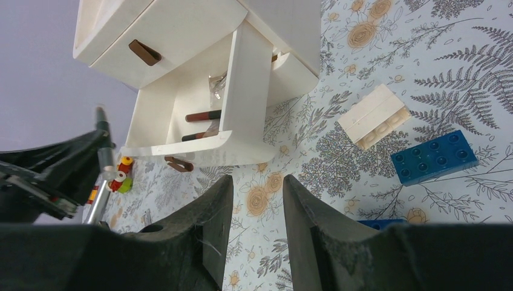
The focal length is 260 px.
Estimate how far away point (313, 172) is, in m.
0.348
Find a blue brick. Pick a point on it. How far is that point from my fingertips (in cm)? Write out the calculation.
Where the fingertips would meet: at (257, 180), depth ≈ 14.9 cm
Blue brick: at (440, 157), depth ≈ 23.7 cm
Ahead = object depth - fingertip depth = 23.7 - 14.9 = 8.8 cm
Right of the fingertips ≈ 16.7 cm
Down from the fingertips ≈ -1.0 cm
Straight-line distance = √(ahead² + right² + down²) = √(8.8² + 16.7² + (-1.0)²) = 18.9 cm
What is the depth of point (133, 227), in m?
0.635
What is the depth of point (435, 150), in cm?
24.1
